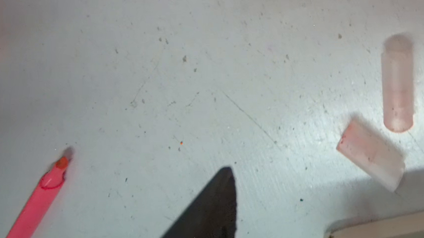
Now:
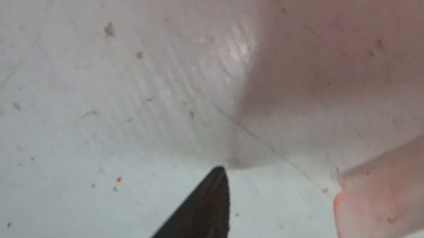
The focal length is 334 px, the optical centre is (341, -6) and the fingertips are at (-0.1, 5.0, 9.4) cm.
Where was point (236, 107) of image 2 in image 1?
[233, 94]
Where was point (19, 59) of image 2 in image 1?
[148, 76]
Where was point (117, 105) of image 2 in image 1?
[184, 97]
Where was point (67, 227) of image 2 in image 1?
[153, 179]
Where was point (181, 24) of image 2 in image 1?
[212, 53]
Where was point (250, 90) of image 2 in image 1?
[238, 84]
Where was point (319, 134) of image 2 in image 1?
[269, 106]
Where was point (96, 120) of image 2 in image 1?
[175, 106]
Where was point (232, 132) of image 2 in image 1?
[232, 108]
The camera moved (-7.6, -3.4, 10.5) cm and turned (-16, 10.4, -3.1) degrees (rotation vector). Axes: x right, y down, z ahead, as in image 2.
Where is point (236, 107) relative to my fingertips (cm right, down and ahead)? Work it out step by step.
Match in image 1: (233, 94)
Lens distortion: small
With the camera's turn undone = (233, 94) rotated by (16, -10.4, 3.1) degrees = (164, -6)
Disparity in y = -6 - 107 = -113 px
Pixels from centre = -6 - (-6) = 0 px
Depth = (focal length * move down - pixels from centre * move ahead) / disparity = (334 * (-3.4) - 0 * 10.5) / (-113) = (-1135.6 - 0) / (-113) = -1135.6 / (-113) = 10.0 cm
Right of the camera ≈ -3.2 cm
Down from the camera ≈ 3.2 cm
From the fingertips = (right, down, depth) - fingertips = (-3.2, 3.2, 10.0) - (-0.1, 5.0, 9.4) = (-3.1, -1.8, 0.6) cm
Is that point where the fingertips would close? maybe
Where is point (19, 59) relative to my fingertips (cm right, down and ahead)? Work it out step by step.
Match in image 1: (148, 76)
Lens distortion: small, but non-square pixels can throw off triangulation
Depth by eye ≈ 9.4 cm
Right of the camera = (x - centre x) * depth / focal length = (19 - 341) * 9.4 / 334 = -9.1 cm
Down from the camera = (y - centre y) * depth / focal length = (59 - (-6)) * 9.4 / 334 = 1.8 cm
From the fingertips = (right, down, depth) - fingertips = (-9.1, 1.8, 9.4) - (-0.1, 5.0, 9.4) = (-9.0, -3.2, 0.0) cm
Is that point where the fingertips would close? no
